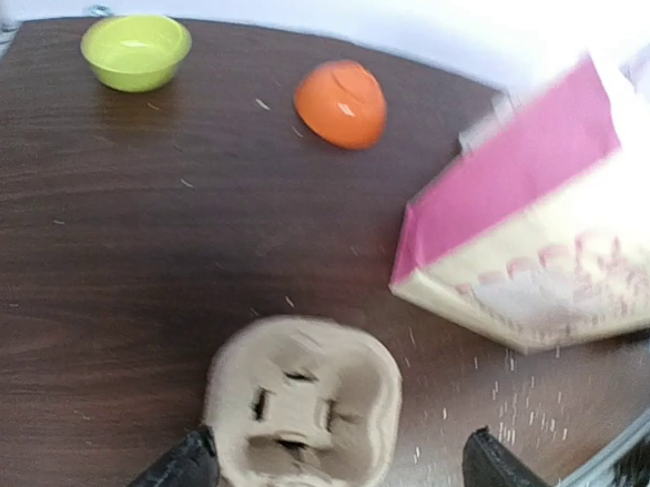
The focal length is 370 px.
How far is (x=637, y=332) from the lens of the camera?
1.611 feet

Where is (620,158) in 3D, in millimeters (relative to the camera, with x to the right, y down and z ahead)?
(152, -46, 148)

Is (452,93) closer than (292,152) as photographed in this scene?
No

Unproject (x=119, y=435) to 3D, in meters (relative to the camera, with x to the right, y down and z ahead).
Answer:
(-0.162, 0.147, 0.234)

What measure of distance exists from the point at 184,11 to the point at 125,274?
40.4 centimetres

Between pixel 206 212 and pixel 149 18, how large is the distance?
0.259 m

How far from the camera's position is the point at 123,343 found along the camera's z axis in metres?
0.265

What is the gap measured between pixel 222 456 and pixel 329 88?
370 mm

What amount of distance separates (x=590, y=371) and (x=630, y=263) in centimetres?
36.3

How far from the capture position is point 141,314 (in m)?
0.279

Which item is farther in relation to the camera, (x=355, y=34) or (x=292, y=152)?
(x=355, y=34)

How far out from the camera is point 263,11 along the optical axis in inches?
19.10

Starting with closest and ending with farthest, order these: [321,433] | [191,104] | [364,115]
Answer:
[321,433]
[191,104]
[364,115]

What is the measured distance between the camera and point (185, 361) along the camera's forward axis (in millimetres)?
278

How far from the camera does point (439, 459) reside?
0.316 m

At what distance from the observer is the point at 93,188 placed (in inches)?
11.93

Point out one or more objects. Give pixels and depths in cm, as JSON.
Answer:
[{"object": "printed paper bag", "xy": [548, 263], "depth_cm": 23.6}]

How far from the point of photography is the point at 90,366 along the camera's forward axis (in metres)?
0.247
